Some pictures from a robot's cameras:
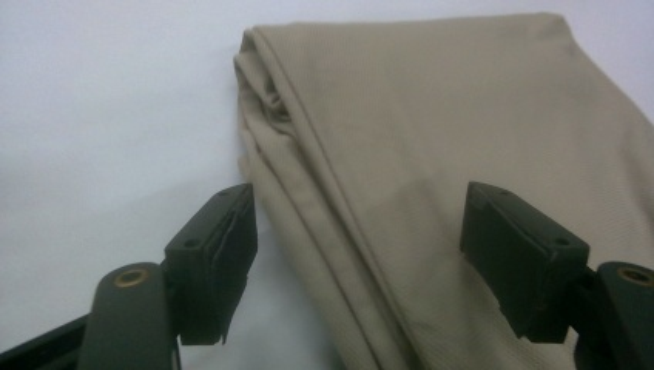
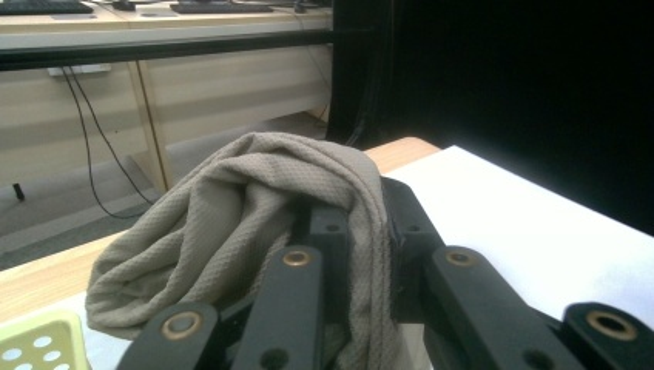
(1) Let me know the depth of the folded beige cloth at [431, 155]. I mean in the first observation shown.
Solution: About 10.6cm
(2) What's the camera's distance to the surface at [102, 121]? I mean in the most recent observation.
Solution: About 120.4cm
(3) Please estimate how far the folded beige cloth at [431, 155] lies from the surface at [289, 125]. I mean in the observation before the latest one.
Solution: About 4.5cm
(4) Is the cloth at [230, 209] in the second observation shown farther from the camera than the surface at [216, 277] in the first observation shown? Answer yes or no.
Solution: Yes
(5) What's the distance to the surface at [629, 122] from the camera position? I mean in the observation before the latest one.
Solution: About 15.8cm
